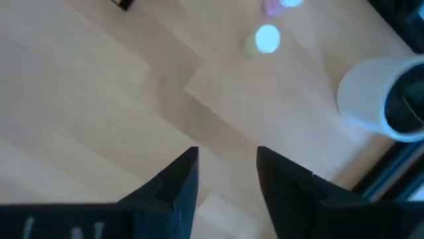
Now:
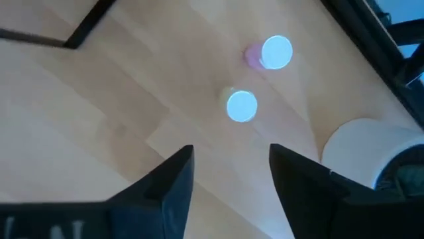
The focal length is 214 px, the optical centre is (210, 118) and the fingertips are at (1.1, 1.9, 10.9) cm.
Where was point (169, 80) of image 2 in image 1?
[201, 33]
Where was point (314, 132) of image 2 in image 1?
[327, 74]
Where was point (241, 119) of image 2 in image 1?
[267, 50]
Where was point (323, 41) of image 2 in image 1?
out of view
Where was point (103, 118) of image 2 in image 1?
[149, 71]
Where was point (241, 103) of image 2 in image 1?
[267, 35]
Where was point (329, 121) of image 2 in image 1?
[340, 62]
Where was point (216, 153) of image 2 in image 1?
[243, 95]
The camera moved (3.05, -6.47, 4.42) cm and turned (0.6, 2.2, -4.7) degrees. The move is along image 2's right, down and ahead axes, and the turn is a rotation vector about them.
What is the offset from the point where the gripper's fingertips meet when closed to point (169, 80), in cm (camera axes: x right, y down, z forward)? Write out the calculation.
In image 1: (201, 33)
Lens distortion: small
With the camera's turn undone = (201, 33) rotated by (-0.6, -2.2, 4.7) degrees = (200, 35)
Shift in y = 35 - 80 = -45 px
Pixels from centre = 35 - 118 = -83 px
Depth = (focal length × move down - pixels from centre × move ahead) / shift = (214 × (-6.47) - (-83) × 4.42) / (-45) = (-1384.58 - (-366.86)) / (-45) = -1017.72 / (-45) = 22.6 cm
Right of the camera = (x - centre x) × depth / focal length = (169 - 210) × 22.6 / 214 = -4.3 cm
Down from the camera = (y - centre y) × depth / focal length = (80 - 118) × 22.6 / 214 = -4.0 cm
From the fingertips = (right, down, depth) - fingertips = (-4.3, -4.0, 22.6) - (1.1, 1.9, 10.9) = (-5.4, -5.9, 11.7) cm
Would the fingertips close on that exact spot? no
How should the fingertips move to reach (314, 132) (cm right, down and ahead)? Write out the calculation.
In image 1: (327, 74)
Lens distortion: small
With the camera's turn undone = (327, 74) rotated by (-0.6, -2.2, 4.7) degrees = (319, 86)
Shift in y = 86 - 132 = -46 px
Pixels from centre = 86 - 118 = -32 px
Depth = (focal length × move down - pixels from centre × move ahead) / shift = (214 × (-6.47) - (-32) × 4.42) / (-46) = (-1384.58 - (-141.44)) / (-46) = -1243.14 / (-46) = 27.0 cm
Right of the camera = (x - centre x) × depth / focal length = (314 - 210) × 27.0 / 214 = 13.1 cm
Down from the camera = (y - centre y) × depth / focal length = (132 - 118) × 27.0 / 214 = 1.8 cm
From the fingertips = (right, down, depth) - fingertips = (13.1, 1.8, 27.0) - (1.1, 1.9, 10.9) = (12.0, -0.1, 16.1) cm
Would the fingertips close on that exact spot? no
